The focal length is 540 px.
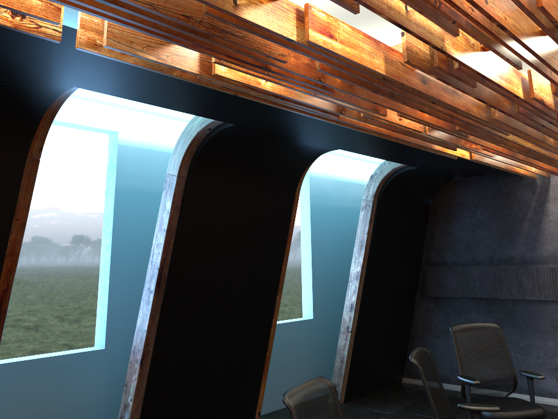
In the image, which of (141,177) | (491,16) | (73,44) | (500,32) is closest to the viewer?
(491,16)

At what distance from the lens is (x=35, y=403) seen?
5182 millimetres

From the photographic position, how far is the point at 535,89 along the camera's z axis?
3.57m

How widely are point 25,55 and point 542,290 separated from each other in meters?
6.98

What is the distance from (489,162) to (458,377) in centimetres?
238

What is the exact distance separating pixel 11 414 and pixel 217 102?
3.31m

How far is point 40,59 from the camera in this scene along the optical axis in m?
3.06

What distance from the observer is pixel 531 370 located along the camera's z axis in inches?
298

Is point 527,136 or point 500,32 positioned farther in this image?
point 527,136

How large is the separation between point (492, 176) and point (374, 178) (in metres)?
1.94

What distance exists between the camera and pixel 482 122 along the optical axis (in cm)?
425

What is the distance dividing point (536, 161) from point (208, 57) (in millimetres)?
4809

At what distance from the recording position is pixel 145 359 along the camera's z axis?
5.16 m

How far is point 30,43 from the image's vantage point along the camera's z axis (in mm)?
2828

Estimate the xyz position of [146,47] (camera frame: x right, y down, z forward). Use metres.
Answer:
(-0.69, -0.84, 2.73)

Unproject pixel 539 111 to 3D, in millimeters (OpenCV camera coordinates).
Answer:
(1939, -720, 3886)

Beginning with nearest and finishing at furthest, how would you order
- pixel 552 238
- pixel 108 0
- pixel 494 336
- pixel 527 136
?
pixel 108 0, pixel 527 136, pixel 494 336, pixel 552 238

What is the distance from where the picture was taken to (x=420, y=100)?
3.65 meters

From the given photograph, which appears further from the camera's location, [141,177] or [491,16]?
[141,177]

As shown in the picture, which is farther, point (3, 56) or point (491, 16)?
point (3, 56)

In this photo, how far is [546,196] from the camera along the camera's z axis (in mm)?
7438

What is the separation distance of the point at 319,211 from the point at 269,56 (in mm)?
5823

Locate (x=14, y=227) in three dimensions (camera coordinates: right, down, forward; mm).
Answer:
(-1936, 125, 4052)
